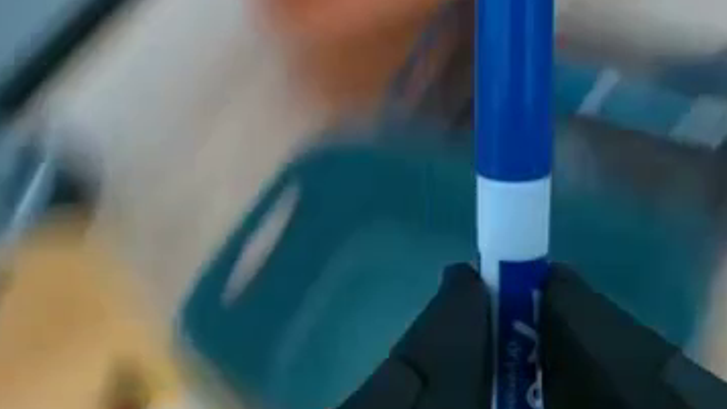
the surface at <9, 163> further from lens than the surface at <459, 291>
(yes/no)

Yes.

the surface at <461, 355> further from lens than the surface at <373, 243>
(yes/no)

No.

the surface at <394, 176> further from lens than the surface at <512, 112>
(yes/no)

Yes.

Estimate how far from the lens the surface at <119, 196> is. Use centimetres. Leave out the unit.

45.6

